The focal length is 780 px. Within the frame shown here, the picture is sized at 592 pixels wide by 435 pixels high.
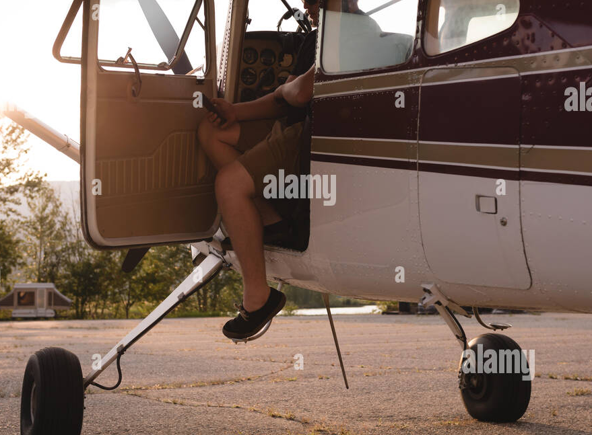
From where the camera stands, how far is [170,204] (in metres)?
4.71

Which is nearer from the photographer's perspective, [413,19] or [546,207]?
[546,207]

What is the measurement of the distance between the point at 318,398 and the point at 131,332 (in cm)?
229

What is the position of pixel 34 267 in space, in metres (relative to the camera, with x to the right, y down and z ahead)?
(-14.59, 2.78, 43.72)

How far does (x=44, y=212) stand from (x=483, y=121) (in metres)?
43.2

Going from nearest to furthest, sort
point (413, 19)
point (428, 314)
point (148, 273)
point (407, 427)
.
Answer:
point (413, 19)
point (407, 427)
point (428, 314)
point (148, 273)

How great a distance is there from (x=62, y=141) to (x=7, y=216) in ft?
116

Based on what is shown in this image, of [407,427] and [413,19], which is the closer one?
[413,19]

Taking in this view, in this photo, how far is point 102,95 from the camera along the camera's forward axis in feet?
14.6

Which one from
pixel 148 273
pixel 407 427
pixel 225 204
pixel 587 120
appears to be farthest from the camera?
pixel 148 273

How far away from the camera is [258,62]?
219 inches

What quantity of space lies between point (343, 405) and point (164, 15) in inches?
137

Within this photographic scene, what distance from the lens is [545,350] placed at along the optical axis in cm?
1175

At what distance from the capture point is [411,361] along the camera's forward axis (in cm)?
1019

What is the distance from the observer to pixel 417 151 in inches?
141

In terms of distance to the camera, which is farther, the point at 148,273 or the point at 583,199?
the point at 148,273

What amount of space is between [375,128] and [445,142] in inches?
17.2

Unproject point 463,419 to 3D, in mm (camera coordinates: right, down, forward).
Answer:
(1260, 1523, 5866)

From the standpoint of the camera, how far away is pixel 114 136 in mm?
4467

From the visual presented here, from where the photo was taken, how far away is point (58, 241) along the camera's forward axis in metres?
43.7

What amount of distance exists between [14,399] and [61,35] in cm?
371

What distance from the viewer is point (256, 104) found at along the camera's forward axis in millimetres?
4674

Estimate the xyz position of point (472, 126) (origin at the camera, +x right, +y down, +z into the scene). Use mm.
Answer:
(759, -394, 3360)
